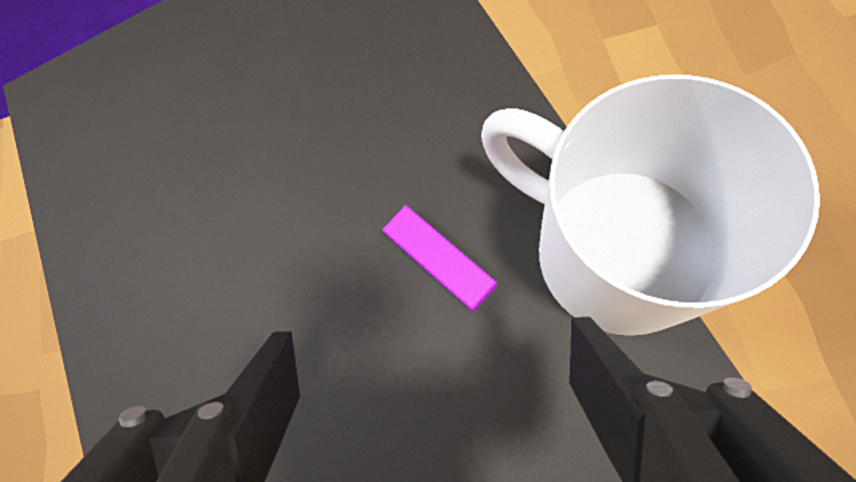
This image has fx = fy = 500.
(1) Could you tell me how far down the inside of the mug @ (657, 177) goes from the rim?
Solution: about 7cm
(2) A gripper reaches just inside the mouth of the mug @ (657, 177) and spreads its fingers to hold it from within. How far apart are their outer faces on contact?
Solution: about 7cm
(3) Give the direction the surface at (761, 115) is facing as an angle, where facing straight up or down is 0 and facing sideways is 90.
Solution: about 89 degrees
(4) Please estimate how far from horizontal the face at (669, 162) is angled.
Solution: about 89 degrees
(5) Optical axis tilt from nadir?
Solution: about 19 degrees
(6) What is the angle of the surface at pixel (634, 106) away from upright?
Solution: about 0 degrees
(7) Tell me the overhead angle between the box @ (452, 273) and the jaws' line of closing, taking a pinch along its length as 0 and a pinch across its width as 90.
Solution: about 46 degrees
